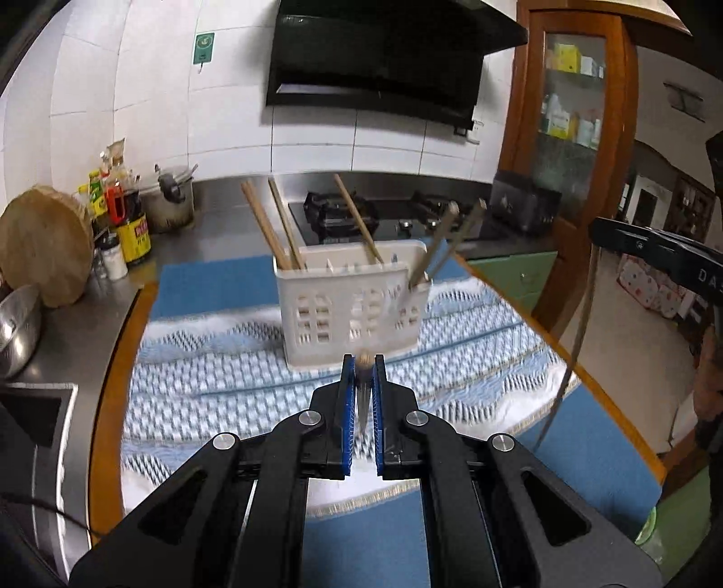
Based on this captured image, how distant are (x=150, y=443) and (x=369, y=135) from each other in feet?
3.841

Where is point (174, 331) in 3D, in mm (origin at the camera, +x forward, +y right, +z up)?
(371, -307, -63)

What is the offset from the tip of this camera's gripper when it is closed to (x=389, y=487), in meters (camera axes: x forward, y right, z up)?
(0.105, 0.026, -0.165)

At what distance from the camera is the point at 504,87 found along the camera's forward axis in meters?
1.041

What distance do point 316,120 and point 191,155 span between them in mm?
491

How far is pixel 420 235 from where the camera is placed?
84.9cm

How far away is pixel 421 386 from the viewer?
35.3 cm

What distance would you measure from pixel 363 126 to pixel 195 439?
1.127m

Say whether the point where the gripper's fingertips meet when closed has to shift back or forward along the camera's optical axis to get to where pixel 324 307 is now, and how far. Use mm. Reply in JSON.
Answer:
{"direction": "forward", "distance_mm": 176}

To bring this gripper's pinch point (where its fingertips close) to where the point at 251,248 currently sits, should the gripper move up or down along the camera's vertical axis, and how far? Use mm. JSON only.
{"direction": "up", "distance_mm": 149}

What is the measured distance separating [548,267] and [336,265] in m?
1.144

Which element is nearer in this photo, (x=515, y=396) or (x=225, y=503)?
(x=225, y=503)

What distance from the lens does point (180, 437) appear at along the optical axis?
236mm

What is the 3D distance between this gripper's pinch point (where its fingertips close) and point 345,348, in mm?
224

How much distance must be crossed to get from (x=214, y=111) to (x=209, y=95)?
0.241ft

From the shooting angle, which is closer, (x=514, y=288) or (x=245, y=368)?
(x=245, y=368)

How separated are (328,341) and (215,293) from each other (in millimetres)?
267

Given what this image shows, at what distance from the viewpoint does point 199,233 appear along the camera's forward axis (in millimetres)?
731

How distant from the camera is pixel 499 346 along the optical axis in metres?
0.423

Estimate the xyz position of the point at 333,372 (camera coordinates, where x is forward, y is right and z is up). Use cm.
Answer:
(35.6, -4.2, -10.4)

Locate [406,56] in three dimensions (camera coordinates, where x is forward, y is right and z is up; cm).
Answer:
(77.2, 15.9, 90.4)

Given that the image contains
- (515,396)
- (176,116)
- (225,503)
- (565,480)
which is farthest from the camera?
(176,116)

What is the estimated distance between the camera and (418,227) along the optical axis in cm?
90.7

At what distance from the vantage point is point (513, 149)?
1207 mm

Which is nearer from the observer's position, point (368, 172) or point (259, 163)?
point (259, 163)

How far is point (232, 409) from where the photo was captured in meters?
0.286

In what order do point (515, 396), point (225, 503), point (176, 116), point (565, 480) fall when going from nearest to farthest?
point (225, 503)
point (565, 480)
point (515, 396)
point (176, 116)
